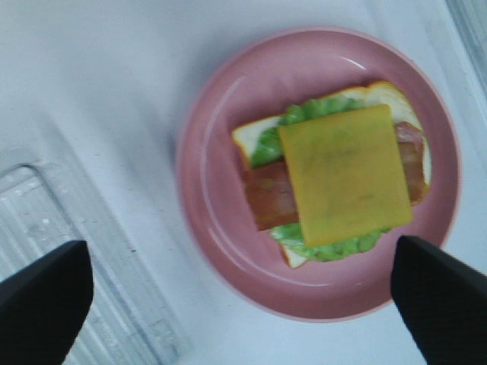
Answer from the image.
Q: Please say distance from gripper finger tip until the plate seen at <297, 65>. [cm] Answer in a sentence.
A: The plate seen at <297, 65> lies roughly 19.5 cm from the fingertips.
